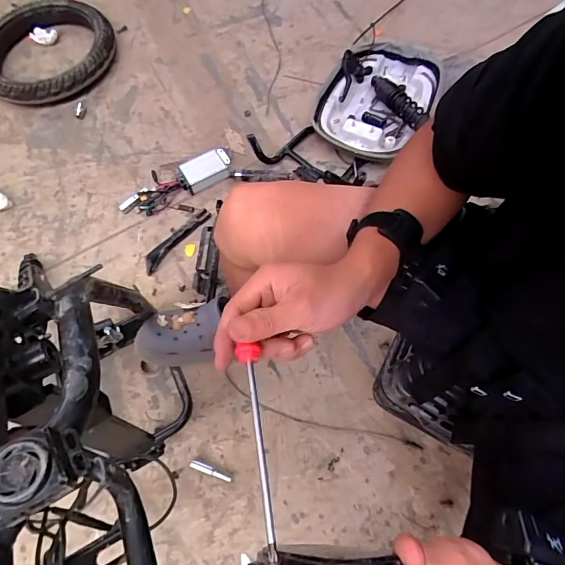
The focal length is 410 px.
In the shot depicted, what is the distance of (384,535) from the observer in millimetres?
700

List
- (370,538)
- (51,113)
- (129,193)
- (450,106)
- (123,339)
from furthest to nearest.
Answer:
(51,113)
(129,193)
(123,339)
(370,538)
(450,106)

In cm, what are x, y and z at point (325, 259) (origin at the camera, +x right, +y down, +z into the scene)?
(4.3, -2.3, 41.3)

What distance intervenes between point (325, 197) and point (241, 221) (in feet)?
0.304

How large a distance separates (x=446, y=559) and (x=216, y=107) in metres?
1.110

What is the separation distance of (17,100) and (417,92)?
1.050 metres

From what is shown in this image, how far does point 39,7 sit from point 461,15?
48.37 inches

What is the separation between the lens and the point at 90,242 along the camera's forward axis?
949 mm

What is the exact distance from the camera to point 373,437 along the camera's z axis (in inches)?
29.97

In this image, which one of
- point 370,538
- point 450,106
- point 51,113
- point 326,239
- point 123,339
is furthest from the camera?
point 51,113

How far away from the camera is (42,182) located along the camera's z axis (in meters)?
1.022

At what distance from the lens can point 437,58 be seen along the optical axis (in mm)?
1109

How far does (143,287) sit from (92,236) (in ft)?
0.639

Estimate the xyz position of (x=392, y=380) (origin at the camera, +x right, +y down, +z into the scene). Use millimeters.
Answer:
(178, 160, 666)

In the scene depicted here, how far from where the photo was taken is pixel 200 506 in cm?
73.0

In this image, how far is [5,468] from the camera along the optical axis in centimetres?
27.6

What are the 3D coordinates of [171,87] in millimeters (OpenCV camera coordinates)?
(-311, -546, 1148)

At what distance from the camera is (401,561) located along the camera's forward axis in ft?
0.674

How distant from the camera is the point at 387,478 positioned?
738mm

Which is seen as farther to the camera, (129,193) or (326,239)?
(129,193)

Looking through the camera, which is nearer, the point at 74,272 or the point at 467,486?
the point at 467,486

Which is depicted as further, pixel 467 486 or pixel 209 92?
pixel 209 92

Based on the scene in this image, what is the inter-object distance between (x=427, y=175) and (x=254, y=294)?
214 millimetres
